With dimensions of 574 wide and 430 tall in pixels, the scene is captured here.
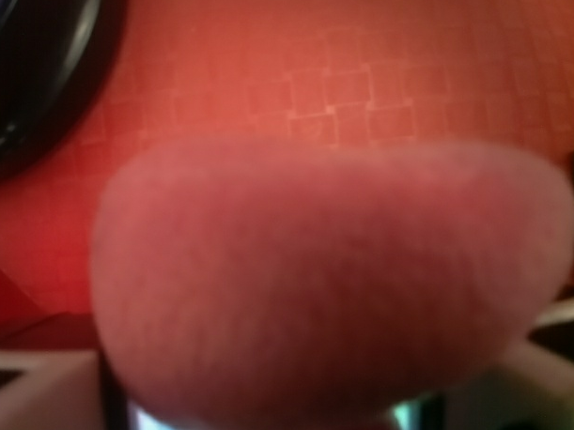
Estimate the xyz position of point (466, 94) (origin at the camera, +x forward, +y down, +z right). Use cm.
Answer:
(7.5, -2.9, 4.4)

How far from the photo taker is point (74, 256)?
6.8cm

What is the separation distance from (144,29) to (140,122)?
0.023 m

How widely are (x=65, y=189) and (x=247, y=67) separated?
0.051 meters

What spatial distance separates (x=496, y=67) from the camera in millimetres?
76

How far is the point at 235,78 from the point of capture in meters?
0.071

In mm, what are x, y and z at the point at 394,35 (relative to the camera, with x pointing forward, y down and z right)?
(74, -43, 26)

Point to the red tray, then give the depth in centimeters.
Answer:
(377,73), 7.3 centimeters

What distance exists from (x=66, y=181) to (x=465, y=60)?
0.100 metres

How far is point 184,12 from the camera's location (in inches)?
2.75

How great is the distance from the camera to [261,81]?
71 millimetres

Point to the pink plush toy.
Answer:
(321, 281)

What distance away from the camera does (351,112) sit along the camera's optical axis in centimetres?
7.2

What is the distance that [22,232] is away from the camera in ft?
0.218

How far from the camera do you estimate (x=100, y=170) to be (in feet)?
0.223

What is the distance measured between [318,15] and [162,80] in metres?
0.040
